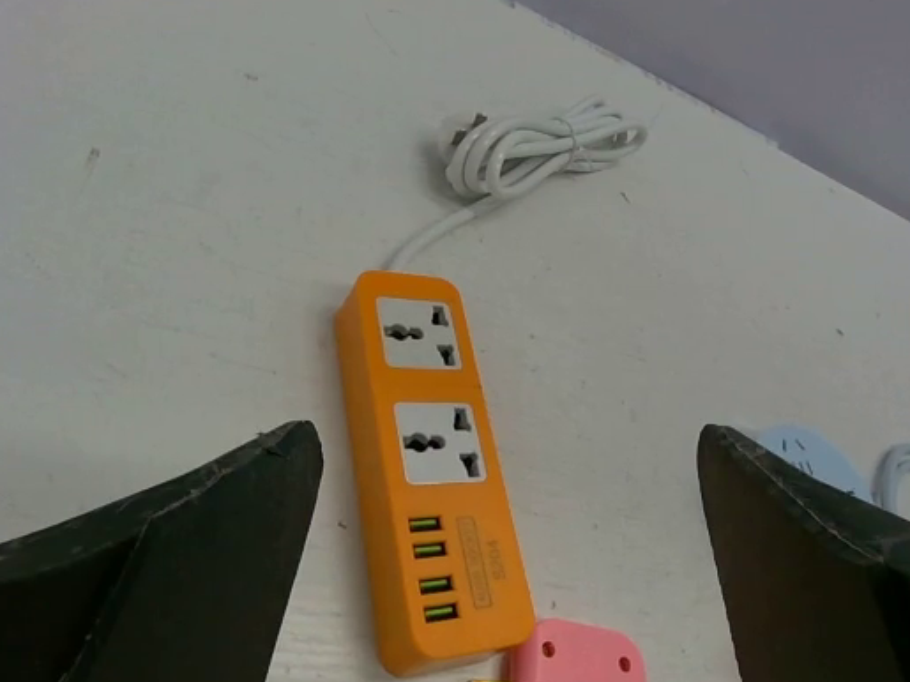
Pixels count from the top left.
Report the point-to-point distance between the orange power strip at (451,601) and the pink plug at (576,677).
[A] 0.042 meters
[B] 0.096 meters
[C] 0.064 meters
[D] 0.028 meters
C
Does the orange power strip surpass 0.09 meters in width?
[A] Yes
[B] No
B
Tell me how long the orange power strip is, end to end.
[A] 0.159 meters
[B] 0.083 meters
A
